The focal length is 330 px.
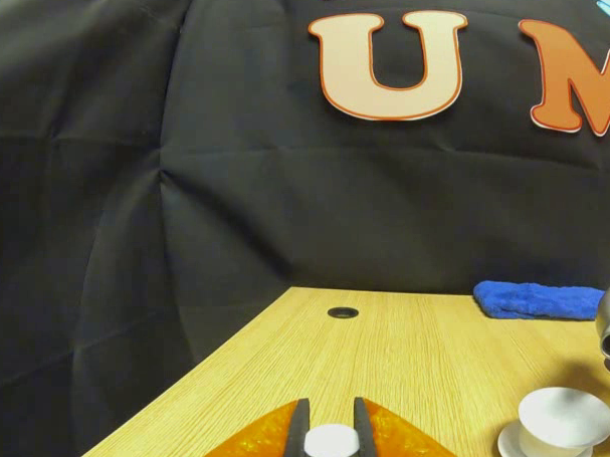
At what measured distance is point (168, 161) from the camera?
606 millimetres

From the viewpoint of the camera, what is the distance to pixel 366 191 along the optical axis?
0.59 metres

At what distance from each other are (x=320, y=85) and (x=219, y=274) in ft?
1.61

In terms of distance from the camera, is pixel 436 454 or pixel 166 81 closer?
pixel 436 454

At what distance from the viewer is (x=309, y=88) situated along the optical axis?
595 millimetres

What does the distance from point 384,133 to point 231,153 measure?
0.30 meters

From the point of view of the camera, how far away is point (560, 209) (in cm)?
46.7

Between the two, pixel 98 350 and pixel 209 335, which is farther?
pixel 209 335

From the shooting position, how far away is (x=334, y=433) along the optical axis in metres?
0.10

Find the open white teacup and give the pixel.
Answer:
(567, 420)

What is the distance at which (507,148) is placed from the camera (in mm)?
488

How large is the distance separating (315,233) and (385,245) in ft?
0.47

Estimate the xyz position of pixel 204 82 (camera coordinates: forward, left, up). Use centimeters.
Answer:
(60.0, 21.8, 36.3)

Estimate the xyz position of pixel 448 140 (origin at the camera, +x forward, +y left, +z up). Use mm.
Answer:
(527, -259, 194)

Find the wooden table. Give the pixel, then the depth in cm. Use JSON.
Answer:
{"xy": [405, 356], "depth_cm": 36.0}

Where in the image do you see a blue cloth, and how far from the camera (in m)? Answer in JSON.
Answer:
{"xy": [537, 299], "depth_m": 0.446}

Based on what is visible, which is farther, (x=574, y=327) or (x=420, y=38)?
(x=420, y=38)

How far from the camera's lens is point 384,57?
1.788 ft

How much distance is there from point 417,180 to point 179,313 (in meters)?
0.58

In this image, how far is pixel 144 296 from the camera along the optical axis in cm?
54.1
